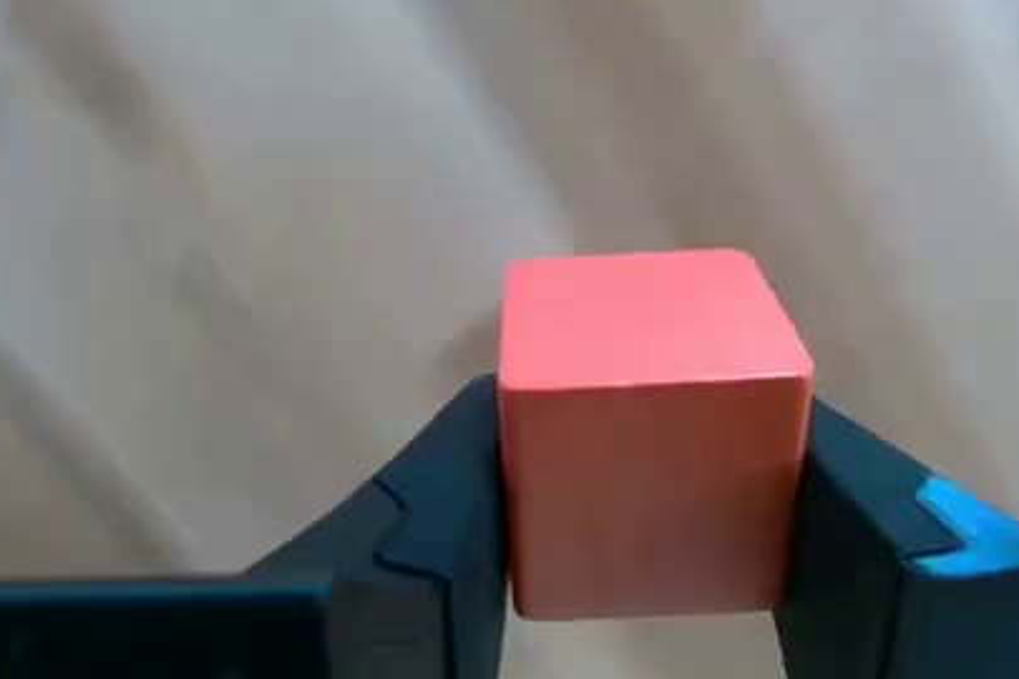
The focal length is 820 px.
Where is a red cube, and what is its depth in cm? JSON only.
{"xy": [647, 383], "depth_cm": 7.5}
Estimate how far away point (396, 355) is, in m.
0.140
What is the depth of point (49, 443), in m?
0.132
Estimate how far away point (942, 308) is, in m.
0.159
